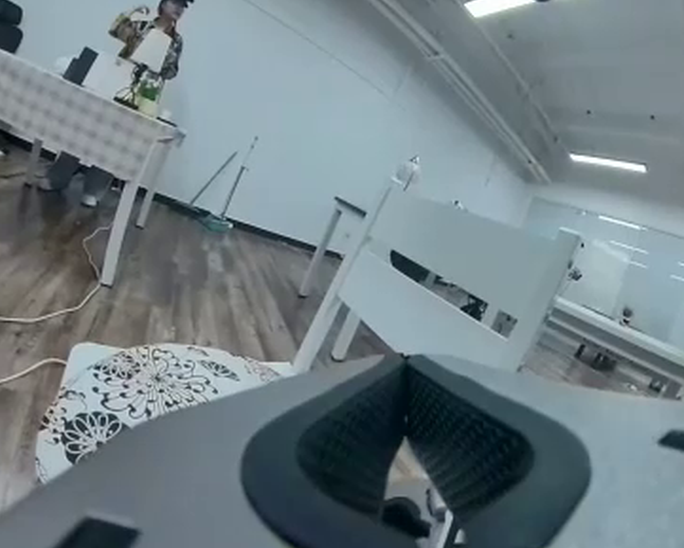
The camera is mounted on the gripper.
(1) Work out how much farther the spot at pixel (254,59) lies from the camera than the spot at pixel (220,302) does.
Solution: Along the optical axis, the spot at pixel (254,59) is offset behind the spot at pixel (220,302) by 0.76 m.
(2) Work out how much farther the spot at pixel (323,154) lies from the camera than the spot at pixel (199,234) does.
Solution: Along the optical axis, the spot at pixel (323,154) is offset behind the spot at pixel (199,234) by 0.69 m.
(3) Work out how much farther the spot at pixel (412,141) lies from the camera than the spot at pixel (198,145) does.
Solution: Along the optical axis, the spot at pixel (412,141) is offset behind the spot at pixel (198,145) by 0.93 m.
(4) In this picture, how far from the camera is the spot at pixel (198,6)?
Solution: The z-distance from the camera to the spot at pixel (198,6) is 1.92 m.
